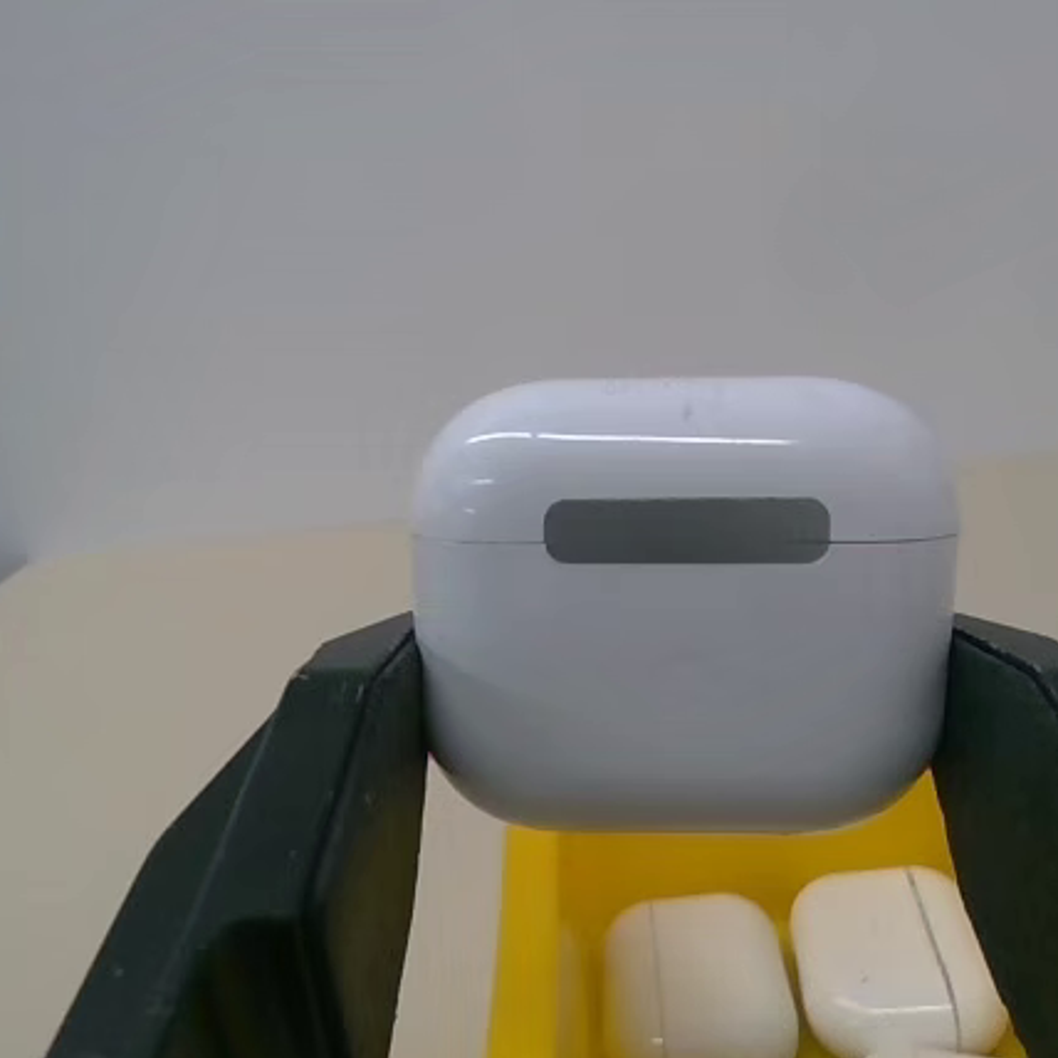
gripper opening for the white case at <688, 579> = 1.9 inches
